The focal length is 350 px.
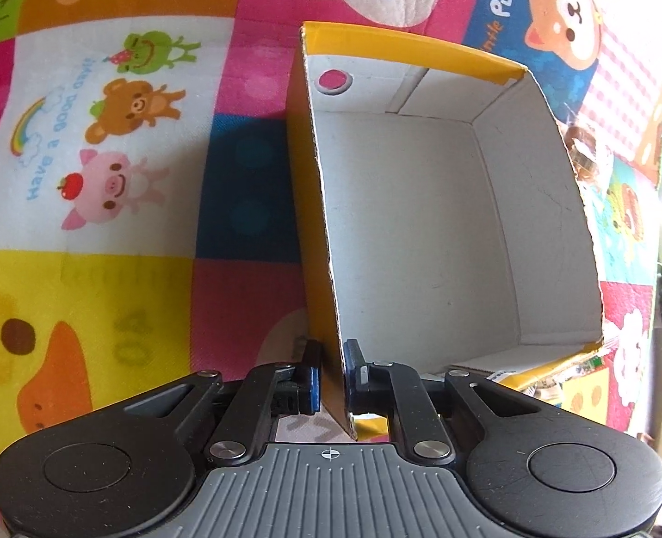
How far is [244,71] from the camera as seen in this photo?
21.1 centimetres

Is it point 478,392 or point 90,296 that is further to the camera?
point 90,296

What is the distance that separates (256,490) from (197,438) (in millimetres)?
27

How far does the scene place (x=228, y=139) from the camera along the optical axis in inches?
7.85

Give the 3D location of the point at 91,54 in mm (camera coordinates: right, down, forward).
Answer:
(-186, -167, 182)

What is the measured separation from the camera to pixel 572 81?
28.8 centimetres

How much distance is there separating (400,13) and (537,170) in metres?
0.173

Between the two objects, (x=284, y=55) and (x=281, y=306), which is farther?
(x=284, y=55)

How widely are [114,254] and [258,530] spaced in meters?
0.174

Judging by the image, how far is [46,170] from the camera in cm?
16.0

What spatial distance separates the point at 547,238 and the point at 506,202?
40mm

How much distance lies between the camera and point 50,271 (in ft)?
0.495

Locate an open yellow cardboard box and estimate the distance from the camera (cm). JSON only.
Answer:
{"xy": [444, 219], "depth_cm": 20.6}

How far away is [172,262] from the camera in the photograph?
17.6 cm

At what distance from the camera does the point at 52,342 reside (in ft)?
0.471

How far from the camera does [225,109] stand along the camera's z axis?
0.663ft

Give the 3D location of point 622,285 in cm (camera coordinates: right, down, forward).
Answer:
(35.5, 2.0, 31.0)

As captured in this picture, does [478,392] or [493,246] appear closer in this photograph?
[478,392]
